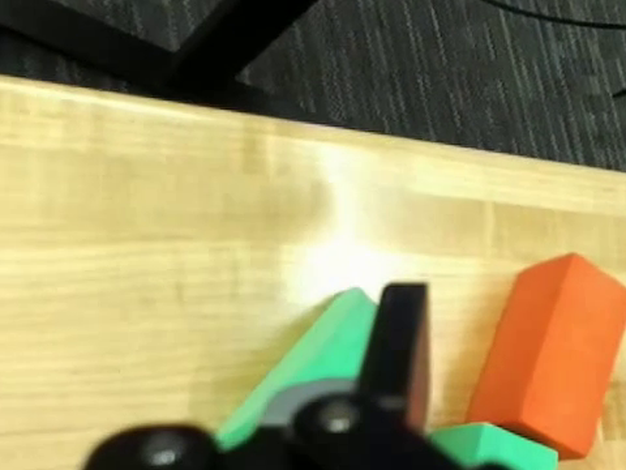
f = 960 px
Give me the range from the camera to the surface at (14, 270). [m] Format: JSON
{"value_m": 0.328}

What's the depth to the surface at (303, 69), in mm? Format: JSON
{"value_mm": 1560}

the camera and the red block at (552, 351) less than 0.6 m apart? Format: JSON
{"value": true}

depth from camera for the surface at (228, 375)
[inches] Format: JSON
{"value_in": 13.7}

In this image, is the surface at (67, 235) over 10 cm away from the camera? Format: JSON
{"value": true}

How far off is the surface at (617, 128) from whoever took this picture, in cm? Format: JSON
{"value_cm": 185.7}

